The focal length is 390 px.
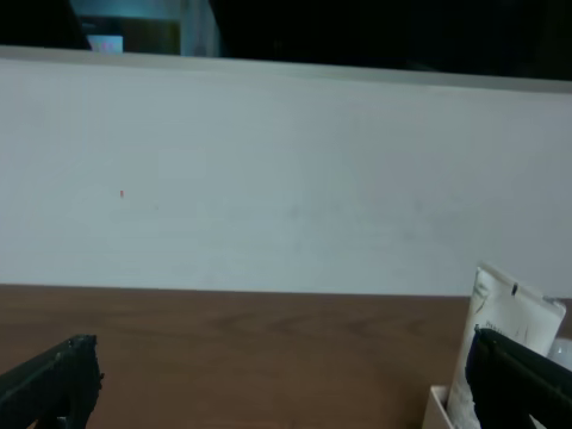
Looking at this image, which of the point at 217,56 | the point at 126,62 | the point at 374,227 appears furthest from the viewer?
the point at 374,227

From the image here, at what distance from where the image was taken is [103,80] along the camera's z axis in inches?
21.97

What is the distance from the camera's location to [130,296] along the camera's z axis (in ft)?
2.061

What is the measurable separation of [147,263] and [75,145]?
0.218 meters

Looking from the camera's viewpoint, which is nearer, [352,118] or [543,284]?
[352,118]

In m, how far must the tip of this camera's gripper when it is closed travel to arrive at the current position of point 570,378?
0.060

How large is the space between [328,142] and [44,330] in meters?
0.492

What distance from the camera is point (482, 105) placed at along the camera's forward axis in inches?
23.96

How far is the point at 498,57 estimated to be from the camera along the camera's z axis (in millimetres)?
637

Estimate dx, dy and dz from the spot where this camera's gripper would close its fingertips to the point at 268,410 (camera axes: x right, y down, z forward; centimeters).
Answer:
(-1.6, 18.1, 32.6)

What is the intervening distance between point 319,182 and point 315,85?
0.150 metres

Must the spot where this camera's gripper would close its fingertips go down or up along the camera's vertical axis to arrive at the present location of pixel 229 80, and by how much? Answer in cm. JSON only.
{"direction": "up", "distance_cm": 23.3}

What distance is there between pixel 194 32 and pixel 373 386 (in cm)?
56.0

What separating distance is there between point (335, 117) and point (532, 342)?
41.9 centimetres

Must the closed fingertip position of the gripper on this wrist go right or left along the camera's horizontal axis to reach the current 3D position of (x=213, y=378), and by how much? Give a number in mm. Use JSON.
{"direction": "left", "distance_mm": 83}

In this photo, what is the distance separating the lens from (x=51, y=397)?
75 mm

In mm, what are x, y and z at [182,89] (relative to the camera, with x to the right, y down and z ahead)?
(-153, -185, 570)

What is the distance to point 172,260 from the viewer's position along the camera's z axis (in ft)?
2.122

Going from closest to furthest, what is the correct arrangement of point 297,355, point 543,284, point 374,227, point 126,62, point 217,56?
point 297,355
point 126,62
point 217,56
point 374,227
point 543,284

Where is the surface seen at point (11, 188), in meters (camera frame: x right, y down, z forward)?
(-0.433, -0.040, 0.593)

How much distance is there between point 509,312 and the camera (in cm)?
28.0

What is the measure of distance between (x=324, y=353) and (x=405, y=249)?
0.248 meters

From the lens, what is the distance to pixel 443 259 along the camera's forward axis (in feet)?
2.237

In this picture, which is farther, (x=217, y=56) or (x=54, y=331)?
(x=217, y=56)

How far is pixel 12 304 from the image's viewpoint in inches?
22.72

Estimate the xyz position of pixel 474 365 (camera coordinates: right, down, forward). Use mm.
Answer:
(46, 36, 94)

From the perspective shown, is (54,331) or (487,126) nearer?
(54,331)
